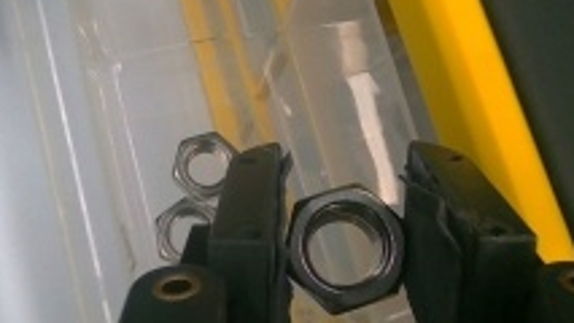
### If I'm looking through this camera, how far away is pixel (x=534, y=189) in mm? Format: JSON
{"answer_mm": 112}

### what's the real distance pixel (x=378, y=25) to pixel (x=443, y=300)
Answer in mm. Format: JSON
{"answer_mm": 86}

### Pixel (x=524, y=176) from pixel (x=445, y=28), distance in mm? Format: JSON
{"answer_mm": 33}

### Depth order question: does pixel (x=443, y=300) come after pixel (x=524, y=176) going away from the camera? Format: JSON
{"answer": false}

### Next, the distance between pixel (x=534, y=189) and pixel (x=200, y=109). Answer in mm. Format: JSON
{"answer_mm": 327}

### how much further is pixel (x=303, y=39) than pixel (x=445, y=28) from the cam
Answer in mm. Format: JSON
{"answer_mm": 84}

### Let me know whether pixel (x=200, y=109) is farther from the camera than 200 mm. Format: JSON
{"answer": true}

